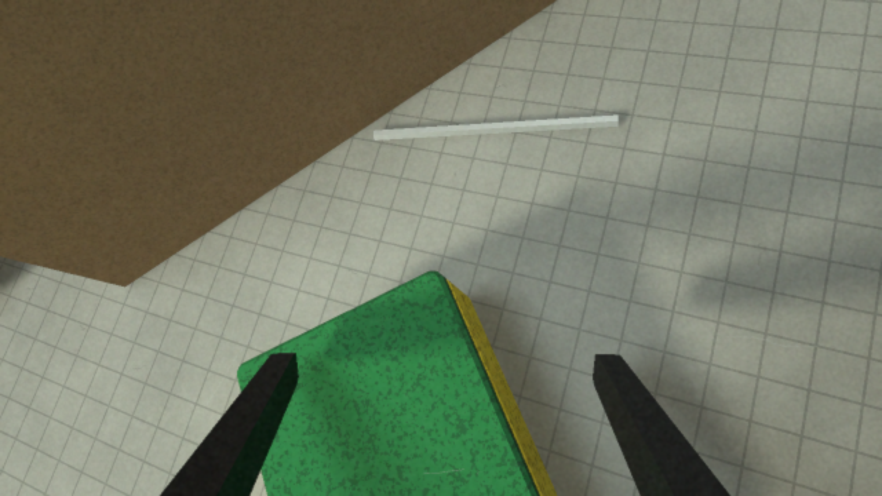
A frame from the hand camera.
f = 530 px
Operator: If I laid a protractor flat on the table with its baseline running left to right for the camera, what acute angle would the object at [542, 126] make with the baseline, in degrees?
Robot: approximately 5 deg
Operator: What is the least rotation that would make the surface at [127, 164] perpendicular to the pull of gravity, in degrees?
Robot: approximately 90 deg
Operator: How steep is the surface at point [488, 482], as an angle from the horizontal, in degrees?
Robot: approximately 0 deg
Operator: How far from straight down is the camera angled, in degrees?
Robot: approximately 22 deg
